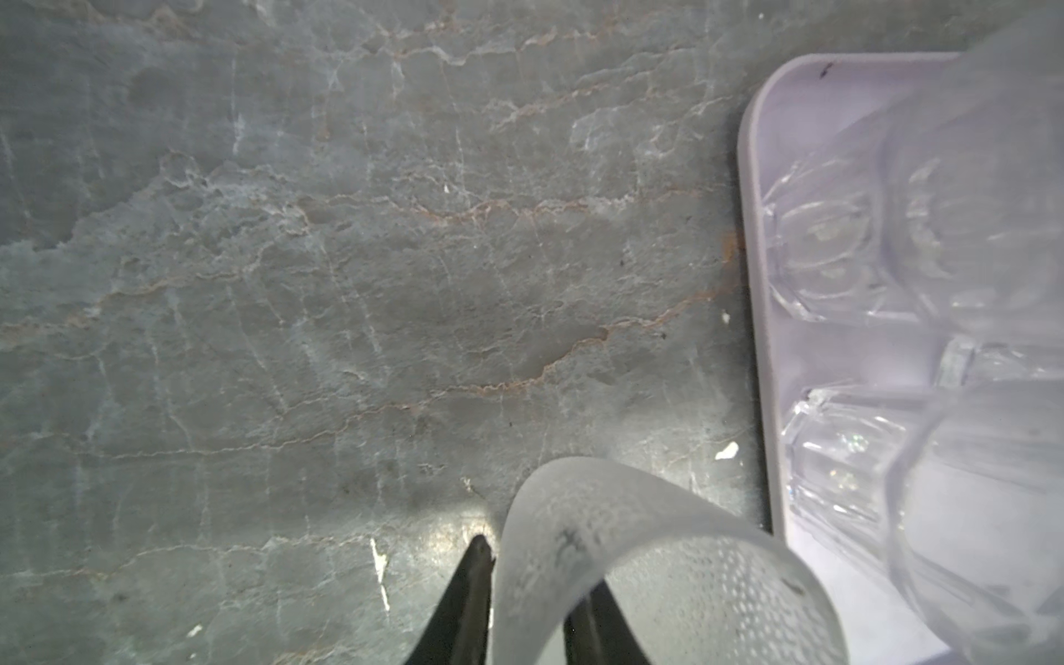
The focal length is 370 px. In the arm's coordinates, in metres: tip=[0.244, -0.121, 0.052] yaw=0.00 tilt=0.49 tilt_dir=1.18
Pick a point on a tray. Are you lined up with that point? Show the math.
Tray: at (825, 88)
Going straight down, the gripper lands at: (499, 479)
Error right in the image ≈ 0.145 m
Error up in the image ≈ 0.152 m
Image right, in the arm's axes = (cos(yaw), sin(yaw)) = (cos(0.00), sin(0.00)) = (1.000, 0.000)
Image up, in the arm's axes = (-sin(yaw), cos(yaw)) = (0.000, 1.000)
Move = error right · image right + error up · image up = 0.145 · (1.000, 0.000) + 0.152 · (0.000, 1.000) = (0.145, 0.152) m
New position = tip + move = (0.244, -0.121) + (0.145, 0.152) = (0.389, 0.031) m
Distance to move = √(0.145² + 0.152²) = 0.210 m
Lined up (within 0.02 m)? 0.210 ≥ 0.02, so no
